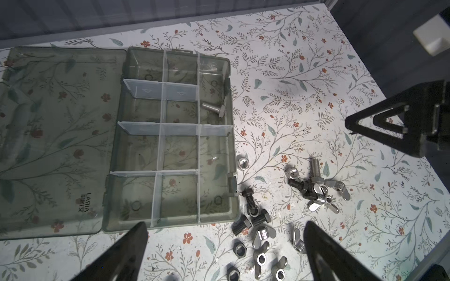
1. Could a small rightward step, from the camera's view, help line the gripper up with the black screw at <264, 218>?
yes
2. If the gripper slid straight sideways into the black screw at <264, 218>, which side of the black screw at <264, 218>, as the camera sees it, would take the hit, left or right?
left
